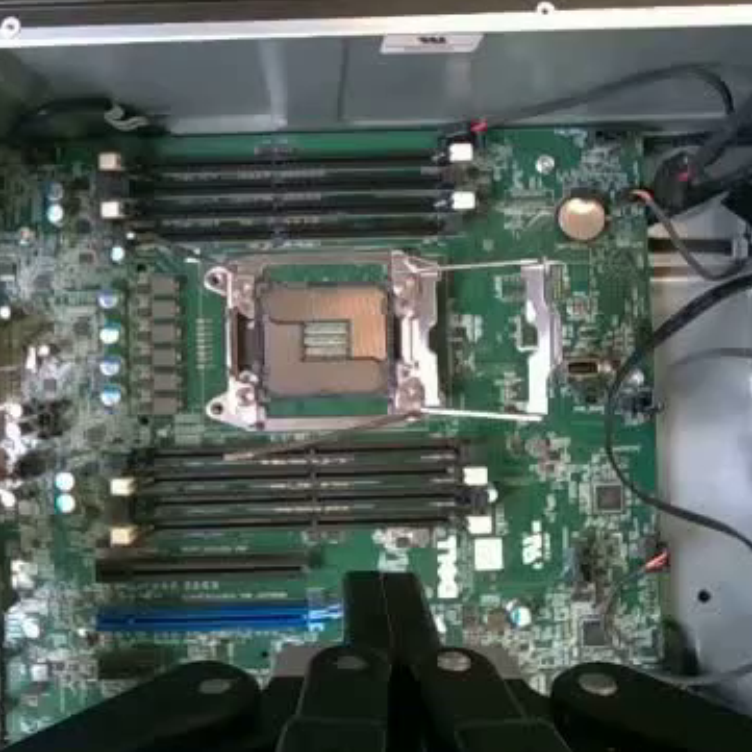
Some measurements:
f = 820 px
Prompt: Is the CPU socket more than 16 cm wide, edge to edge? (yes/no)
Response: No

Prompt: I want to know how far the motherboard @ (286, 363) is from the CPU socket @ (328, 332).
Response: 2 cm

